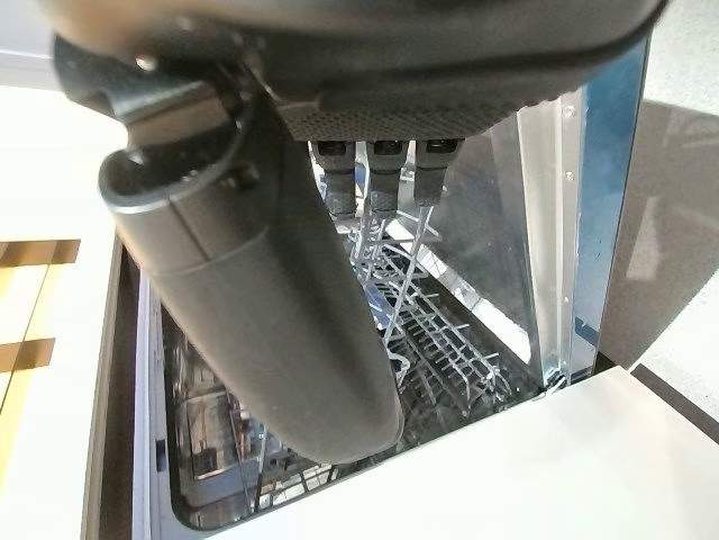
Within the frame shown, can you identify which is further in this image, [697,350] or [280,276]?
[697,350]

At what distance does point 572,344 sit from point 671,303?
261 mm

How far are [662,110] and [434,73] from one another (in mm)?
667

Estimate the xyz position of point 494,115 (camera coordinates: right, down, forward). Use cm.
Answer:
(3.3, -4.0, 8.3)

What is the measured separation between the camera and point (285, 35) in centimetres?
5.1

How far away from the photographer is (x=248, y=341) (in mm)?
66

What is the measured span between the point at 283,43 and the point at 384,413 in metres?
0.086

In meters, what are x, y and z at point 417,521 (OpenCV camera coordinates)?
(0.061, 0.241, 0.346)

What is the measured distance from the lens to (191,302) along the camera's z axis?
63 mm

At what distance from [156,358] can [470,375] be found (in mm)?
446

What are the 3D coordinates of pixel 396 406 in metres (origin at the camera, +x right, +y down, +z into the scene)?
(0.011, 0.037, 0.100)

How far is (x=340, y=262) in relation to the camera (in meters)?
0.073

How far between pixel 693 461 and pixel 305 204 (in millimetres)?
587

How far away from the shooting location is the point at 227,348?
0.068m

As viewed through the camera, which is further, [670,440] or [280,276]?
[670,440]

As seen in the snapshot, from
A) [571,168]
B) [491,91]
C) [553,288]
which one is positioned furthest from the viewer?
[553,288]

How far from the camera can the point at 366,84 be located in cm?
6.5

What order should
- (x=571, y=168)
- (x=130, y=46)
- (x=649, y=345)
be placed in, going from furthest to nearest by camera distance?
1. (x=649, y=345)
2. (x=571, y=168)
3. (x=130, y=46)

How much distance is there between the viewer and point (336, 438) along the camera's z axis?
0.088m

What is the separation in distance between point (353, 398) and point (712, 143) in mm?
654

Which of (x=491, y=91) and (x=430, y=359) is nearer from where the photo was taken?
(x=491, y=91)

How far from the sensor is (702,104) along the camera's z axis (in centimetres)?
46.3

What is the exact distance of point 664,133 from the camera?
1.678ft
